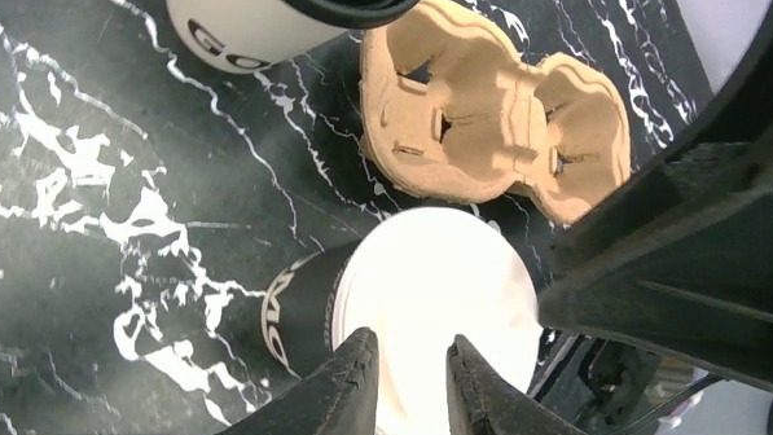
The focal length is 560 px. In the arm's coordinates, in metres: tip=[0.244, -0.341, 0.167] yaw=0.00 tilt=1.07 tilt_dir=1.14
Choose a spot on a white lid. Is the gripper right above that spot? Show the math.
White lid: at (434, 286)
Where the gripper would land: (220, 321)
Gap right in the picture ≈ 0.036 m
Gap up in the picture ≈ 0.016 m
Picture right, in the arm's axes = (cos(yaw), sin(yaw)) = (cos(0.00), sin(0.00)) = (1.000, 0.000)
Picture up, in the arm's axes = (-sin(yaw), cos(yaw)) = (0.000, 1.000)
Move = gap right × picture right + gap up × picture up = 0.036 × (1.000, 0.000) + 0.016 × (0.000, 1.000) = (0.036, 0.016) m
Goal = tip + move = (0.244, -0.341) + (0.036, 0.016) = (0.280, -0.325) m
Distance to move = √(0.036² + 0.016²) = 0.039 m
Lined up (within 0.02 m)? 0.039 ≥ 0.02, so no
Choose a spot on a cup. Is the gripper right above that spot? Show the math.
Cup: at (258, 8)
Where the gripper would land: (220, 321)
Gap right in the picture ≈ -0.018 m (as if seen from straight overhead; perspective puts the point's pixel right of the landing spot)
Gap up in the picture ≈ 0.112 m
Picture right, in the arm's axes = (cos(yaw), sin(yaw)) = (cos(0.00), sin(0.00)) = (1.000, 0.000)
Picture up, in the arm's axes = (-sin(yaw), cos(yaw)) = (0.000, 1.000)
Move = gap right × picture right + gap up × picture up = -0.018 × (1.000, 0.000) + 0.112 × (0.000, 1.000) = (-0.018, 0.112) m
Goal = tip + move = (0.244, -0.341) + (-0.018, 0.112) = (0.226, -0.229) m
Distance to move = √((-0.018)² + 0.112²) = 0.113 m
Lined up (within 0.02 m)? 0.113 ≥ 0.02, so no
